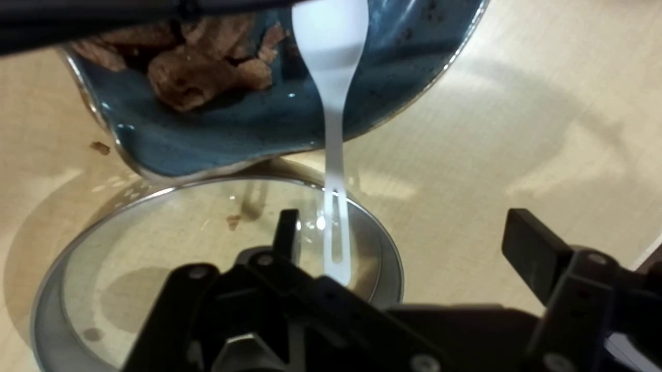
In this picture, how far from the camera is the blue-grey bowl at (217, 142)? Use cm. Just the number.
16.2

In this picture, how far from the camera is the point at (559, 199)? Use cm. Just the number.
29.4

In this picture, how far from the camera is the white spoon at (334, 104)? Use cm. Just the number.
17.1

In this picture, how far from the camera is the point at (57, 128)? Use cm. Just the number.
17.6

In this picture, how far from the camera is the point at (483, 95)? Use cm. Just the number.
22.8

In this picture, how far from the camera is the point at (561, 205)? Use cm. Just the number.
29.8

